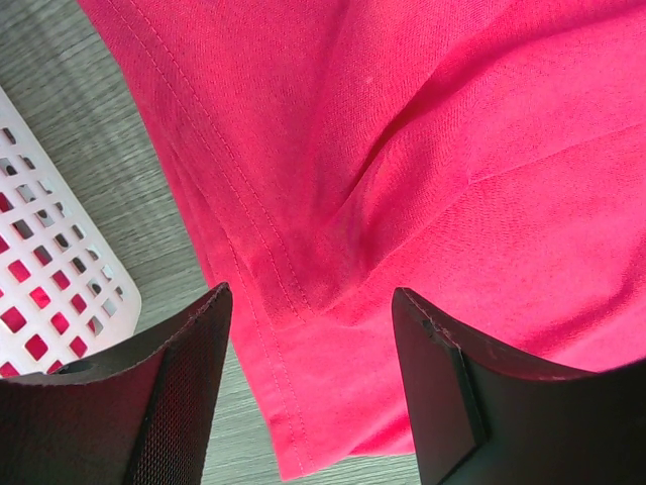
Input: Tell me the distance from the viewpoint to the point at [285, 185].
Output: 16.4 centimetres
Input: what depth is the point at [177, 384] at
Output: 8.9 centimetres
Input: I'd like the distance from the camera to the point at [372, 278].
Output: 18.0 centimetres
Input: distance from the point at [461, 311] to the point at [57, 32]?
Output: 20.4 centimetres
